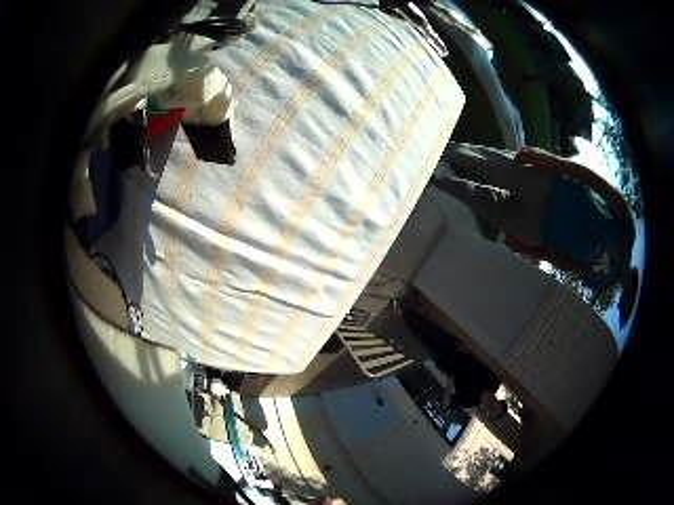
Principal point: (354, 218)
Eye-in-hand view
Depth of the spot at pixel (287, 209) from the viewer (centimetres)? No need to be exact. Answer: 16 centimetres
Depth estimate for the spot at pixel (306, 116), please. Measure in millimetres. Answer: 136 millimetres
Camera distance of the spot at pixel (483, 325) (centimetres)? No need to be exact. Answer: 97 centimetres
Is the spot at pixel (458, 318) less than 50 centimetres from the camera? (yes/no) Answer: No
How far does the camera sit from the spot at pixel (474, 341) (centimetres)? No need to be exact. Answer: 101 centimetres
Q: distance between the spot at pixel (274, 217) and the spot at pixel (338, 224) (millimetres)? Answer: 76 millimetres
